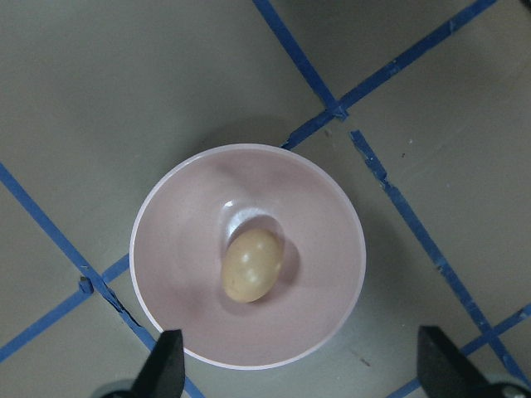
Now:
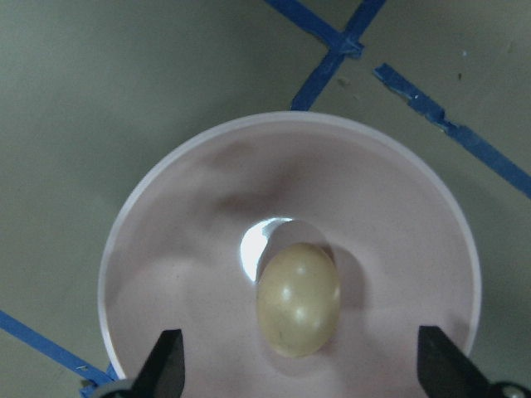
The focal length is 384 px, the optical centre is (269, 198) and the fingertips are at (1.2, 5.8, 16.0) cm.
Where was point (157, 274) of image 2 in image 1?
[167, 218]
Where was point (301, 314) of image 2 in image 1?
[250, 273]
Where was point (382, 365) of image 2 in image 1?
[292, 321]
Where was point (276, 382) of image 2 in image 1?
[220, 314]
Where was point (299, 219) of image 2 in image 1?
[269, 214]
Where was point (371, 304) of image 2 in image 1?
[298, 282]
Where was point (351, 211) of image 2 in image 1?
[304, 218]
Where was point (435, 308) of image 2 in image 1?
[335, 295]
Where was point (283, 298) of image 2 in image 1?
[242, 260]
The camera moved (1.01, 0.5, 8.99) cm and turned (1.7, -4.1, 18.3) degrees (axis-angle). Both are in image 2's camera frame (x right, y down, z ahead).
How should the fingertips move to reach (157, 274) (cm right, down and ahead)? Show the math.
Match in image 1: (167, 218)
Lens distortion: small
Without the rotation = (167, 218) rotated by (-1.7, 4.1, -18.3) degrees = (208, 255)
Parallax in x = 208 - 157 = 51 px
Pixels from centre = 208 - 269 = -61 px
Depth = (focal length * move right - pixels from centre * move ahead) / parallax = (384 * 1.01 - (-61) * 8.99) / 51 = (387.84 - (-548.39)) / 51 = 936.23 / 51 = 18.4 cm
Right of the camera = (x - centre x) * depth / focal length = (157 - 269) * 18.4 / 384 = -5.4 cm
Down from the camera = (y - centre y) * depth / focal length = (274 - 198) * 18.4 / 384 = 3.6 cm
From the fingertips = (right, down, depth) - fingertips = (-5.4, 3.6, 18.4) - (1.2, 5.8, 16.0) = (-6.6, -2.2, 2.4) cm
If I closed now, would that point be between the fingertips? no
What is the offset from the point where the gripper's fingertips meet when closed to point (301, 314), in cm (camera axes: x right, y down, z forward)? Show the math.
Match in image 1: (250, 273)
Lens distortion: small
Without the rotation = (250, 273) rotated by (-1.7, 4.1, -18.3) degrees = (304, 283)
Parallax in y = 283 - 314 = -31 px
Pixels from centre = 283 - 198 = 85 px
Depth = (focal length * move down - pixels from centre * move ahead) / parallax = (384 * 0.5 - 85 * 8.99) / (-31) = (192 - 764.15) / (-31) = -572.15 / (-31) = 18.5 cm
Right of the camera = (x - centre x) * depth / focal length = (301 - 269) * 18.5 / 384 = 1.5 cm
Down from the camera = (y - centre y) * depth / focal length = (314 - 198) * 18.5 / 384 = 5.6 cm
From the fingertips = (right, down, depth) - fingertips = (1.5, 5.6, 18.5) - (1.2, 5.8, 16.0) = (0.3, -0.2, 2.5) cm
If I closed now, would that point be between the fingertips? no
